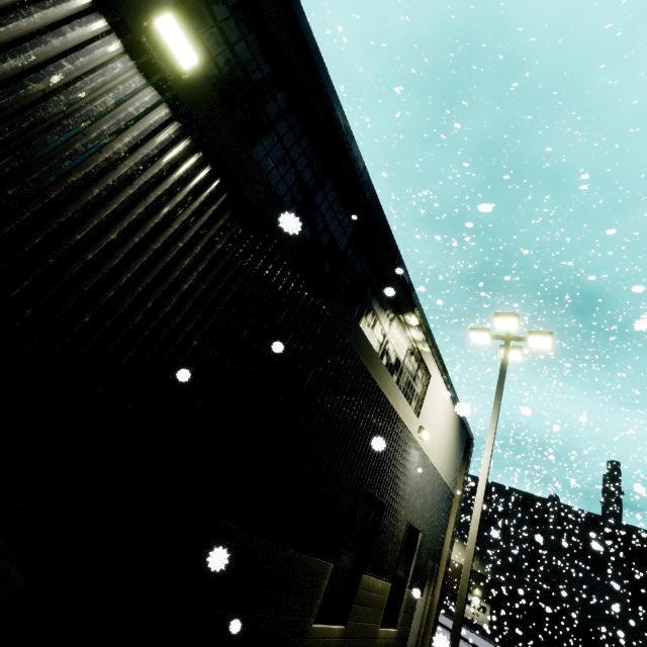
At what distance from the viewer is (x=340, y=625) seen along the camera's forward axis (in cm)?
672

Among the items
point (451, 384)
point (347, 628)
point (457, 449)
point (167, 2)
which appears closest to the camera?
point (167, 2)

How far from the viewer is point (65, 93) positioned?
8.89ft

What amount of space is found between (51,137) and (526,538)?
53568mm

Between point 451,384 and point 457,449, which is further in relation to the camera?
point 457,449

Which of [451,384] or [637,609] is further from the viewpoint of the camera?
[637,609]

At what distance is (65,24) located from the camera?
2.69 m

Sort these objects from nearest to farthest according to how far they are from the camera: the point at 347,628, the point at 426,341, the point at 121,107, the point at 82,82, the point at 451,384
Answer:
the point at 82,82 < the point at 121,107 < the point at 347,628 < the point at 426,341 < the point at 451,384

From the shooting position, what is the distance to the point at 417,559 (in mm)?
9844

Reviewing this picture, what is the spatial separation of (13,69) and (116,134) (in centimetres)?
73

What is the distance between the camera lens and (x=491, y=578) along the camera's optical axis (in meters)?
38.8

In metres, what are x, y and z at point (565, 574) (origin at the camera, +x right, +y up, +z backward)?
(27.11, -28.13, -36.22)

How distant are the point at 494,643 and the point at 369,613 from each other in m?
30.7

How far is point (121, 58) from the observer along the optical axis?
3023 mm

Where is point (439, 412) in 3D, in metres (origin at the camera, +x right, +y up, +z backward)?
(3.93, -3.04, -10.98)

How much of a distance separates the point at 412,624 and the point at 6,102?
14.8m

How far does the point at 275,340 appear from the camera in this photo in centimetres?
477

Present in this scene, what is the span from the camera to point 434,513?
36.4 ft

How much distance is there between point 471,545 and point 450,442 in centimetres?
446

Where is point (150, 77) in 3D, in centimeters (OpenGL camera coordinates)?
(-173, 246, -323)

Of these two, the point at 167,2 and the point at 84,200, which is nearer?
the point at 84,200

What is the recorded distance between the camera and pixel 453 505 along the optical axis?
12.8m

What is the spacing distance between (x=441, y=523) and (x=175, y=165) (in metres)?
13.6
